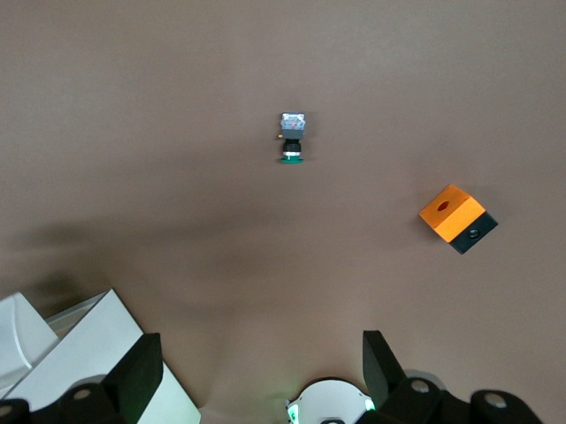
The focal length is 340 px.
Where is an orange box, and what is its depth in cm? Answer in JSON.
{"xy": [455, 209], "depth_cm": 50.5}
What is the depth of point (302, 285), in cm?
64.3
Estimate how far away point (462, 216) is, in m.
0.50
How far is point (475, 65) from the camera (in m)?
0.50
